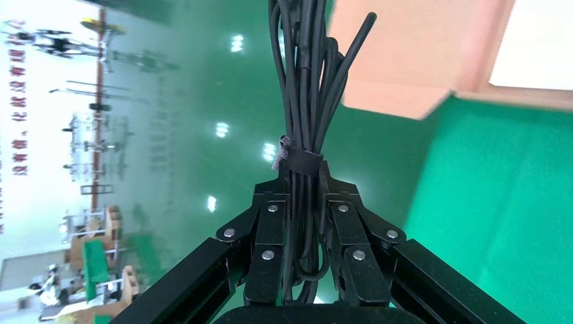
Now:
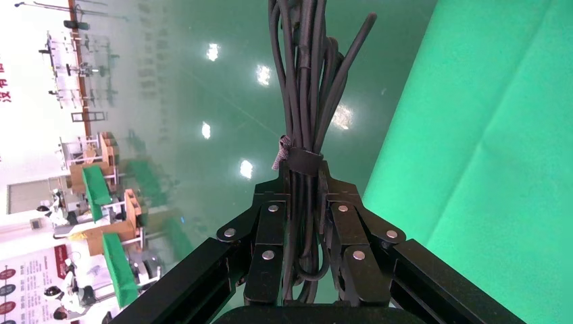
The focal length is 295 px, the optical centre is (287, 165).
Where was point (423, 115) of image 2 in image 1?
[433, 220]
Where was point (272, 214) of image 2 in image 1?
on the gripper
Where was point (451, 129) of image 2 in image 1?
[460, 234]
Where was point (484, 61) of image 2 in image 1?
[481, 177]
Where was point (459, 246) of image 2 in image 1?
out of view
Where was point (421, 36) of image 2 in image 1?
[424, 152]
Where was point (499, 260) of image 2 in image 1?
out of view
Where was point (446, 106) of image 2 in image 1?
[453, 213]
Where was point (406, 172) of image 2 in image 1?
hidden
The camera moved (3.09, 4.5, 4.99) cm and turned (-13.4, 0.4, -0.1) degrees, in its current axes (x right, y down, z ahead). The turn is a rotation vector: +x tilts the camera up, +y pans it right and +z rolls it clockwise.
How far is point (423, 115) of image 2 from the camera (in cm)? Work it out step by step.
Match in image 1: (433, 220)
Lens distortion: small
With the camera's turn undone = (433, 220) rotated by (13.4, -0.4, 0.1) degrees = (428, 151)
Shift in y = 151 − 115 = 36 px
Pixels from centre = 151 − 165 = -14 px
Depth = (focal length × move down − pixels from centre × move ahead) ÷ shift = (295 × 4.5 − (-14) × 4.99) ÷ 36 = (1327.5 − (-69.86)) ÷ 36 = 1397.36 ÷ 36 = 38.8 cm
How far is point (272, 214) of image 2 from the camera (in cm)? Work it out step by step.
Match in image 1: it moves with the camera, so can't triangulate
Estimated depth ≈ 11.9 cm
